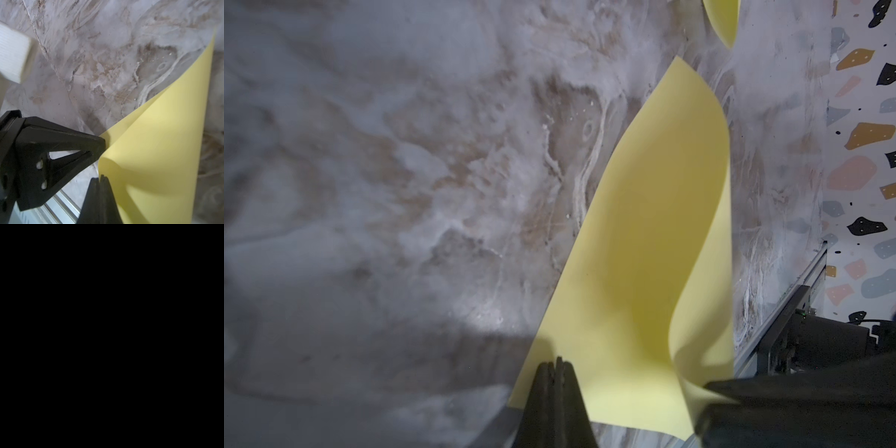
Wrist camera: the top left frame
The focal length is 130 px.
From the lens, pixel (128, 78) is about 13.0 cm away.
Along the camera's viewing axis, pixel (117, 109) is 13.7 cm out.
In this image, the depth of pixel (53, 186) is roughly 11.6 cm.
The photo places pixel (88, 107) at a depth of 15.7 cm.
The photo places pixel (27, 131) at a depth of 10.1 cm.
